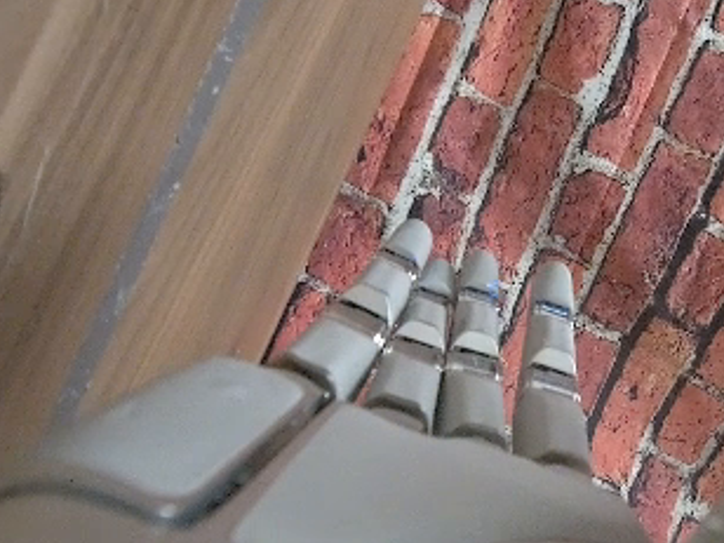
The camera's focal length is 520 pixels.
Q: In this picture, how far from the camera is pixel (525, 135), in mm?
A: 520 millimeters
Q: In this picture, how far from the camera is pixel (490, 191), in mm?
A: 546 millimeters
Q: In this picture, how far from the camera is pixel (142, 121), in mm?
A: 247 millimeters
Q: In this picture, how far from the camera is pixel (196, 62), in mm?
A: 261 millimeters
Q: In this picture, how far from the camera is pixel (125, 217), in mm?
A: 263 millimeters
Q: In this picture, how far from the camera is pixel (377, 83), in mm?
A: 502 millimeters
